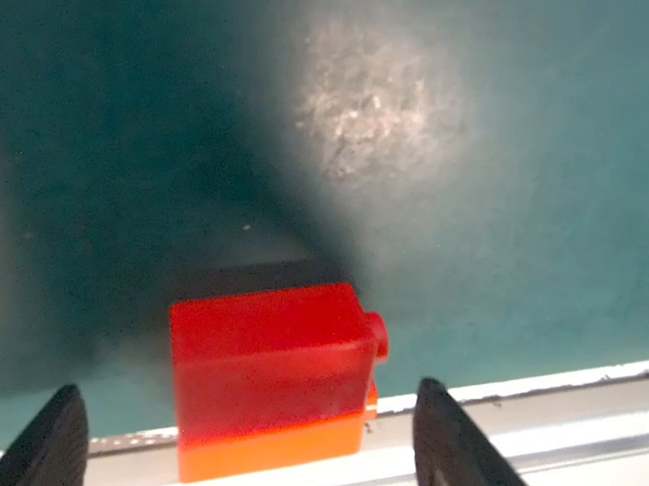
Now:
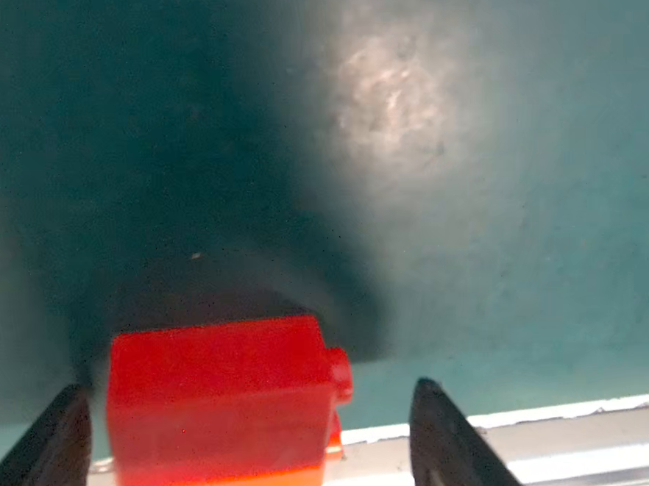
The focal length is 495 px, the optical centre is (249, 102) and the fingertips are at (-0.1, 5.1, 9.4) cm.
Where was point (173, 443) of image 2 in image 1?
[231, 396]
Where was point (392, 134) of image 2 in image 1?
[420, 114]
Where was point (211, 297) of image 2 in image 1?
[257, 264]
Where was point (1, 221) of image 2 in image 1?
[77, 197]
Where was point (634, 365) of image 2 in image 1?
[636, 330]
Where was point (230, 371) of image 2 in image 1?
[278, 330]
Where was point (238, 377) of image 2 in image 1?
[286, 336]
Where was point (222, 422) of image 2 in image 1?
[274, 376]
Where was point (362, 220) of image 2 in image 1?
[392, 193]
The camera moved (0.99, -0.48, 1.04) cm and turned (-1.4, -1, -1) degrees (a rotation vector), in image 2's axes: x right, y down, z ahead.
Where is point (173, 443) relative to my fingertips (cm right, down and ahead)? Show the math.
In image 1: (231, 396)
Lens distortion: small
With the camera's turn undone = (231, 396) rotated by (1.4, 1, 1) degrees = (235, 379)
Parallax in y = 379 - 443 = -64 px
Pixels from centre = 379 - 102 = 277 px
Depth = (focal length * move down - pixels from centre * move ahead) / parallax = (495 * (-0.48) - 277 * 1.04) / (-64) = (-237.6 - 288.08) / (-64) = -525.68 / (-64) = 8.2 cm
Right of the camera ~ -1.3 cm
Down from the camera ~ 5.3 cm
From the fingertips = (right, down, depth) - fingertips = (-1.3, 5.3, 8.2) - (-0.1, 5.1, 9.4) = (-1.2, 0.2, -1.2) cm
Is that point where the fingertips would close? yes
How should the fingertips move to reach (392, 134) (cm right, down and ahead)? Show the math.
In image 1: (420, 114)
Lens distortion: small
With the camera's turn undone = (420, 114) rotated by (1.4, 1, 1) degrees = (430, 105)
Parallax in x = 430 - 392 = 38 px
Pixels from centre = 430 - 249 = 181 px
Depth = (focal length * move right - pixels from centre * move ahead) / parallax = (495 * 0.99 - 181 * 1.04) / 38 = (490.05 - 188.24) / 38 = 301.81 / 38 = 7.9 cm
Right of the camera = (x - centre x) * depth / focal length = (392 - 249) * 7.9 / 495 = 2.3 cm
Down from the camera = (y - centre y) * depth / focal length = (134 - 102) * 7.9 / 495 = 0.5 cm
From the fingertips = (right, down, depth) - fingertips = (2.3, 0.5, 7.9) - (-0.1, 5.1, 9.4) = (2.4, -4.6, -1.5) cm
Is that point where the fingertips would close? no
